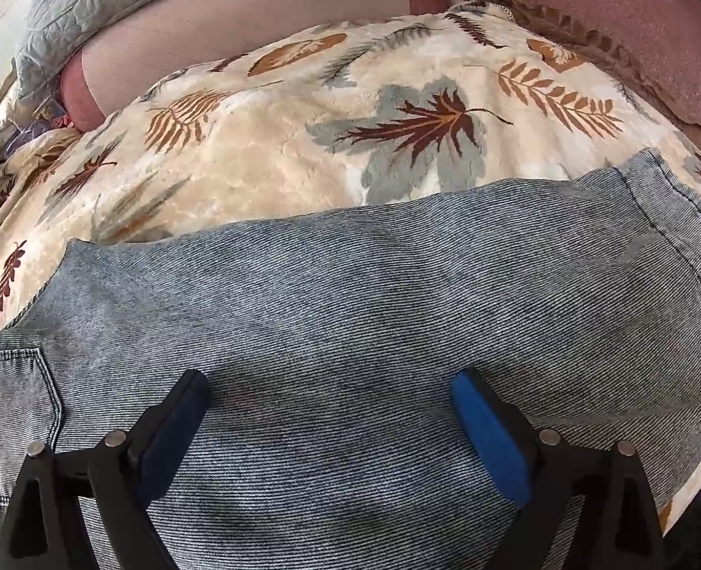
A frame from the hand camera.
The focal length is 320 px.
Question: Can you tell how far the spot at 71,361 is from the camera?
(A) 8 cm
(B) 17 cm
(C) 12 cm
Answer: C

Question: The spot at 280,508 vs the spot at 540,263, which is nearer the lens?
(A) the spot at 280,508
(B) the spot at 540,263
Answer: A

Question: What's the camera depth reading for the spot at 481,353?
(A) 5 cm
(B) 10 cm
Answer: B

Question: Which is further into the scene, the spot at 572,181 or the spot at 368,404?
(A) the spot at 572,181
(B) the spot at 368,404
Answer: A

